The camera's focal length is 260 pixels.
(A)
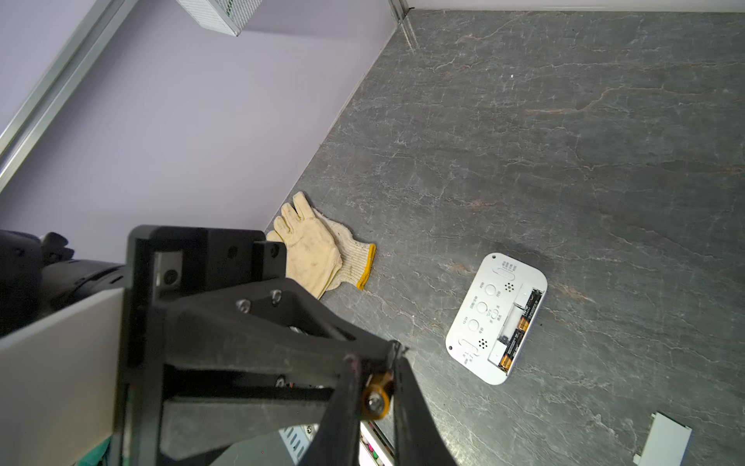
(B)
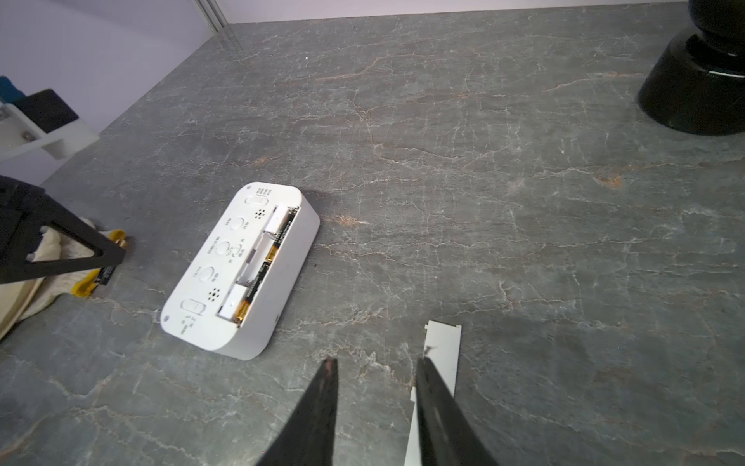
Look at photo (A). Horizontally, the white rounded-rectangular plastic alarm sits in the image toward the right.
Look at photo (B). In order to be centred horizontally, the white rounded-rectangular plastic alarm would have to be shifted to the right.
